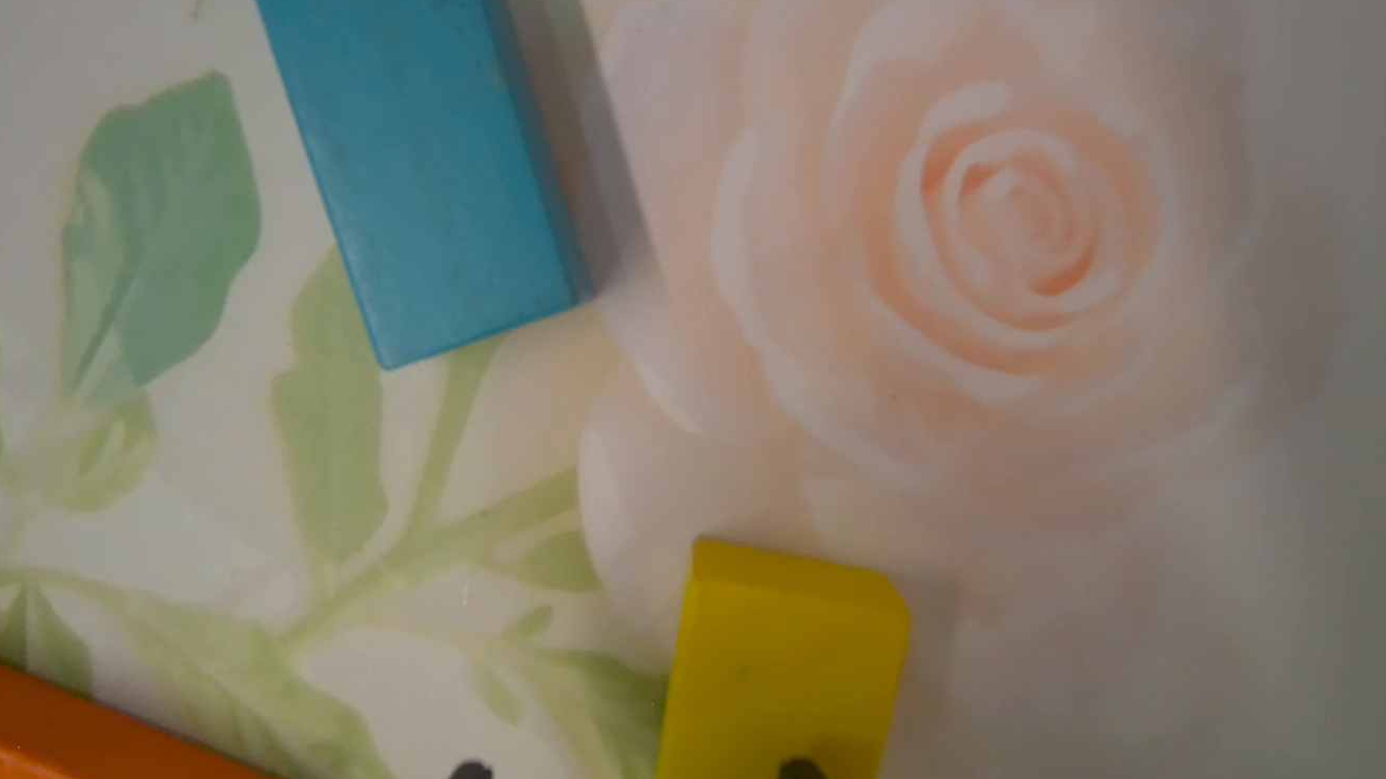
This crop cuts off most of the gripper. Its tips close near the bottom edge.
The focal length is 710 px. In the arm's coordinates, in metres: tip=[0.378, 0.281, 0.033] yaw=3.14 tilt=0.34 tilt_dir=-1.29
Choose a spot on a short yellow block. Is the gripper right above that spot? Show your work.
Short yellow block: pixel (780, 663)
Where the gripper would land: (645, 750)
Error right in the picture ≈ 0.019 m
Error up in the picture ≈ 0.013 m
Picture right, in the arm's axes = (cos(yaw), sin(yaw)) = (cos(3.14), sin(3.14)) = (-1.000, 0.002)
Picture up, in the arm's axes = (-sin(yaw), cos(yaw)) = (-0.002, -1.000)
Move = error right × picture right + error up × picture up = 0.019 × (-1.000, 0.002) + 0.013 × (-0.002, -1.000) = (-0.019, -0.013) m
Target = tip + move = (0.378, 0.281) + (-0.019, -0.013) = (0.359, 0.268) m
Distance to move = √((-0.019)² + (-0.013)²) = 0.023 m
Lined up (within 0.02 m)? 0.023 ≥ 0.02, so no
